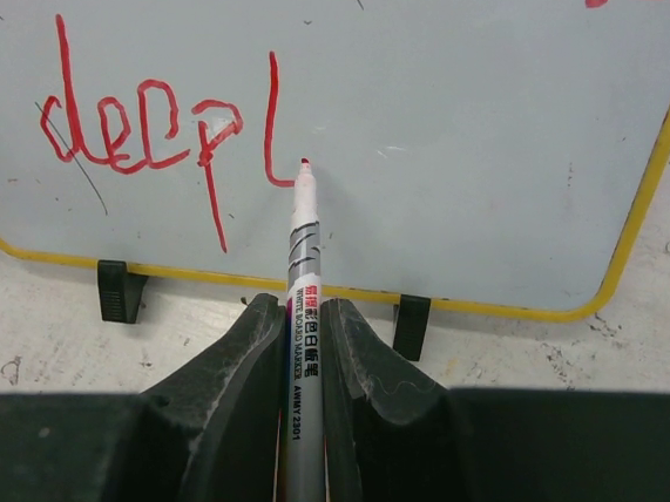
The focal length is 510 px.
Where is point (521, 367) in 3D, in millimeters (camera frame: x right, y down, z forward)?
(88, 55, 245)

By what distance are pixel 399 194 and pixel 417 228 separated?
0.017 m

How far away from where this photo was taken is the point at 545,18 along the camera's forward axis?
168 mm

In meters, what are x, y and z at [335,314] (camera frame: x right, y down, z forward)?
(0.000, 0.015, 0.121)

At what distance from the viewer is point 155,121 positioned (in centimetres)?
20.7

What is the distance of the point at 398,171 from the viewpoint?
0.661ft

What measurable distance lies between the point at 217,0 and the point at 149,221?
4.06 inches

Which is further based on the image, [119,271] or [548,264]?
[119,271]

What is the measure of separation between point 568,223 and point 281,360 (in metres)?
0.138

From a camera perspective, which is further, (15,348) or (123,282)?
(15,348)

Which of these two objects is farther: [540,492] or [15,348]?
[15,348]

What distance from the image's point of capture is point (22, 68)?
0.202 m

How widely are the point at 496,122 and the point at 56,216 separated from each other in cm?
20.3

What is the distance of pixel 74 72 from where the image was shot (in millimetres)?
201

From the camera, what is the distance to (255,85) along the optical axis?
0.633 feet

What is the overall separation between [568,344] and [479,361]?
1.71 inches

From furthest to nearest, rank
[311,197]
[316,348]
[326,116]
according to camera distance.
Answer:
1. [326,116]
2. [311,197]
3. [316,348]

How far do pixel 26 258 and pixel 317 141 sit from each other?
0.559 ft

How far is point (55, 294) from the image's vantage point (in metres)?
0.270

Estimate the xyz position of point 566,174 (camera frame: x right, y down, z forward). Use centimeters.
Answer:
(8.6, -2.9, 19.2)

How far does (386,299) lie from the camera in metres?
0.232

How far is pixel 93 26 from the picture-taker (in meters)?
0.190

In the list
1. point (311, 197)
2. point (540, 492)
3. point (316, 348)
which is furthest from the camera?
point (311, 197)
